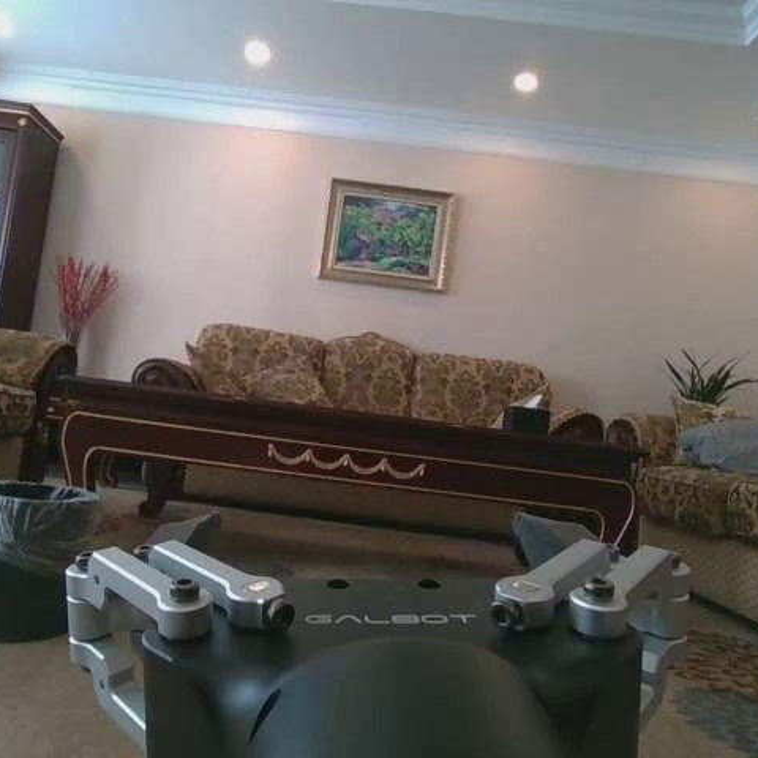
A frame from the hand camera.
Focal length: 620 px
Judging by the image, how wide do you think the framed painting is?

0.80 m.

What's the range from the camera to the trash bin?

1.13 m.

